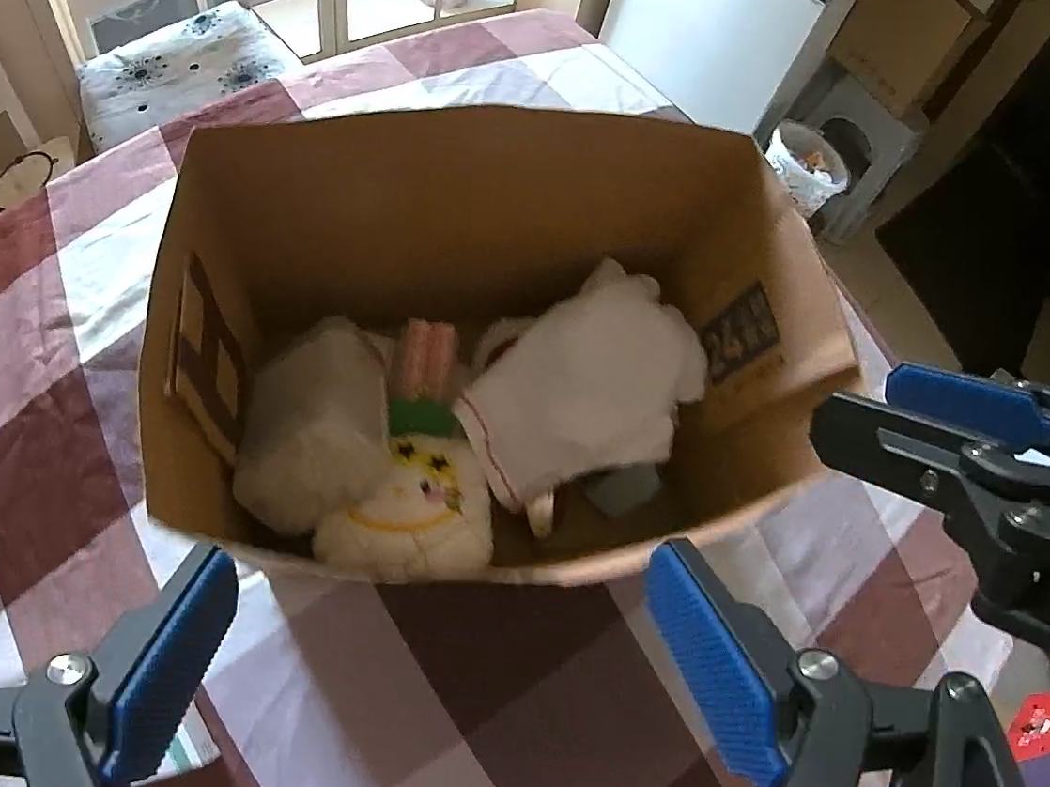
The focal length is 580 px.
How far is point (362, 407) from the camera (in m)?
0.233
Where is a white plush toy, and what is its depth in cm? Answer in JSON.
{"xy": [424, 521], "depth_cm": 22.6}
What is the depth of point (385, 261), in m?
0.267
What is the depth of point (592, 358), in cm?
25.5
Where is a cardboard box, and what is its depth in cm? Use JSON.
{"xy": [466, 216], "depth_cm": 24.6}
